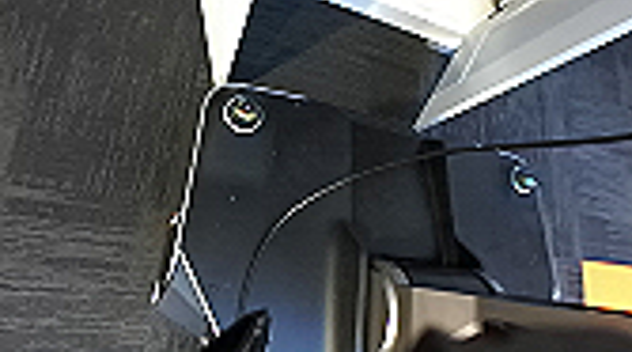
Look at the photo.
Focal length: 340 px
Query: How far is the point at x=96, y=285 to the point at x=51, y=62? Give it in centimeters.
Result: 42.5 cm
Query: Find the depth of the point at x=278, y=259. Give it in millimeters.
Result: 429 mm
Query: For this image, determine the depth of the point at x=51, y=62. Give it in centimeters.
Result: 63.5 cm
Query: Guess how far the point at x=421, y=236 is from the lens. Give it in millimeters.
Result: 561 mm
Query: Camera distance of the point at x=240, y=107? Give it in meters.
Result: 0.465 m
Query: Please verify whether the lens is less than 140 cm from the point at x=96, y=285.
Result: yep
